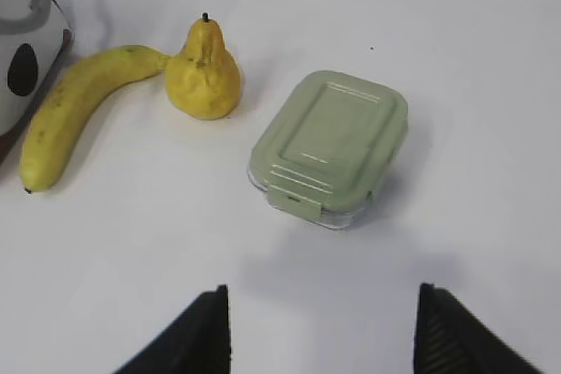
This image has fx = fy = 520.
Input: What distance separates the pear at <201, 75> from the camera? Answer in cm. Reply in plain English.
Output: The distance from the camera to the pear at <201, 75> is 47.5 centimeters.
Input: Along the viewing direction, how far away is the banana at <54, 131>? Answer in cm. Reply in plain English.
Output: The banana at <54, 131> sits 46.2 centimeters from the camera.
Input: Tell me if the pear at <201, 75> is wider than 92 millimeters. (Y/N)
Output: N
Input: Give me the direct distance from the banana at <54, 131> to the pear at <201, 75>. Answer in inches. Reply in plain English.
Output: The vector from the banana at <54, 131> to the pear at <201, 75> has a length of 5.4 inches.
